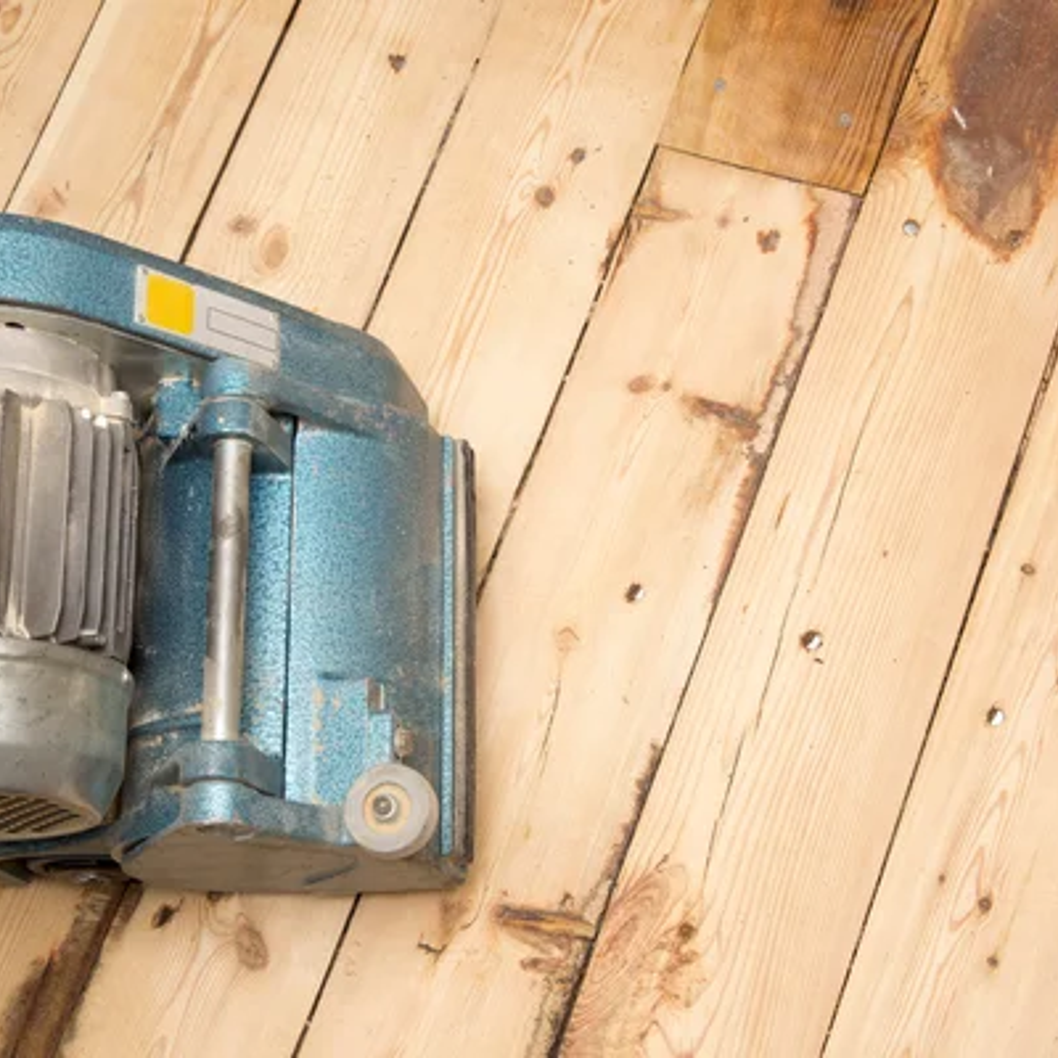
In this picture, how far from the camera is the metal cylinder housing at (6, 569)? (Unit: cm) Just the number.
163.6
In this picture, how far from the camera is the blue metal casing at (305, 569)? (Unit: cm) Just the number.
175.4
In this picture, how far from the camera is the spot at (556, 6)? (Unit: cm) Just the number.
210.7
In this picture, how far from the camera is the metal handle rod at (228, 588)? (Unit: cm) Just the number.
170.7
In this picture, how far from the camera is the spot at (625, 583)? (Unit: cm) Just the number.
198.1
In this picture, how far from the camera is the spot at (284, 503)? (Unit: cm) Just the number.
176.6
